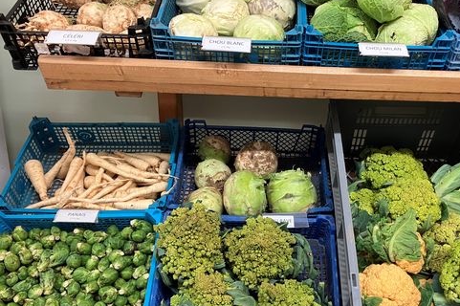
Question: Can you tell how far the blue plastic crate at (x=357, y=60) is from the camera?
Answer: 1.25 metres

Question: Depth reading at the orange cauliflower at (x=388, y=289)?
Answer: 1.23 metres

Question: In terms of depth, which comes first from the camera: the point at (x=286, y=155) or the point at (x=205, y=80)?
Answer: the point at (x=205, y=80)

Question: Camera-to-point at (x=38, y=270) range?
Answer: 1.37 metres

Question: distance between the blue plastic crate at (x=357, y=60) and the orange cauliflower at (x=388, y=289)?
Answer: 0.49 metres

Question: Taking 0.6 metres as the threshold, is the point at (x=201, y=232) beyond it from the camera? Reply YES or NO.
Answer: YES

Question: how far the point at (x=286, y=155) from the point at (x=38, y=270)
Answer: 0.73 metres

